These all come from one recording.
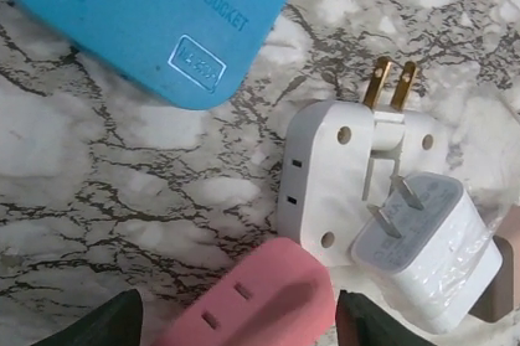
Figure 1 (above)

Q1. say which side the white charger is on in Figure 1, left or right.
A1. right

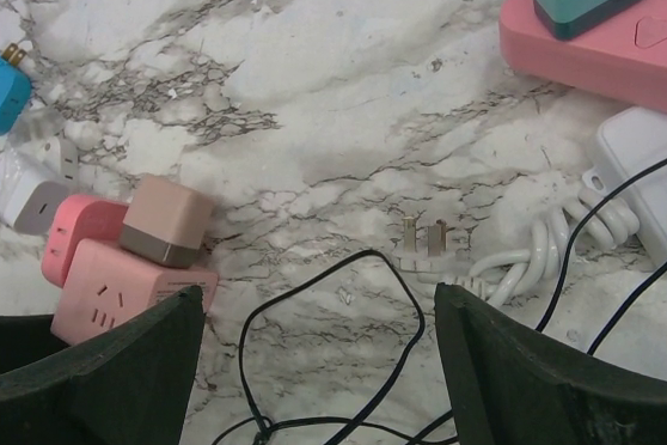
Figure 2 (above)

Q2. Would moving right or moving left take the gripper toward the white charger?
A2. left

